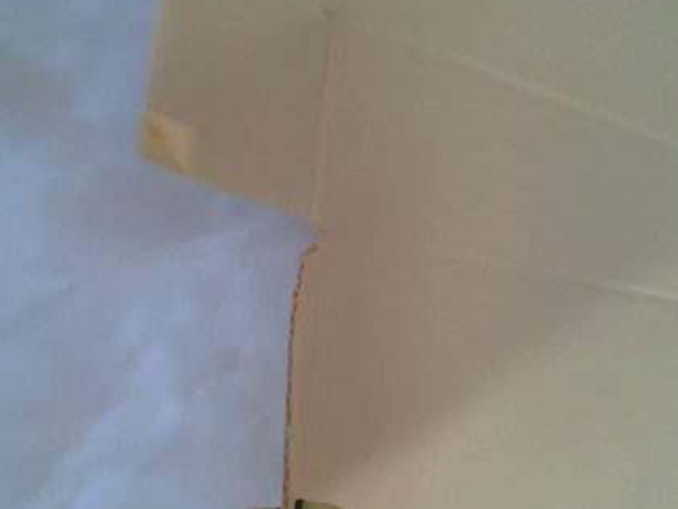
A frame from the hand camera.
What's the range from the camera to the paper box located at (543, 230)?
around 0.200 meters
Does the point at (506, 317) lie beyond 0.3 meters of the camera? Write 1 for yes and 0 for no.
0
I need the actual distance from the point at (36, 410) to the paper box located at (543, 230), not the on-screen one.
around 0.161 meters
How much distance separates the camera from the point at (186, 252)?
around 0.190 meters
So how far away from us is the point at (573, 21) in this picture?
around 0.209 meters
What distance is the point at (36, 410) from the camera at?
around 0.180 meters
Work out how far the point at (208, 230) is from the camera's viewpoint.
around 0.192 meters
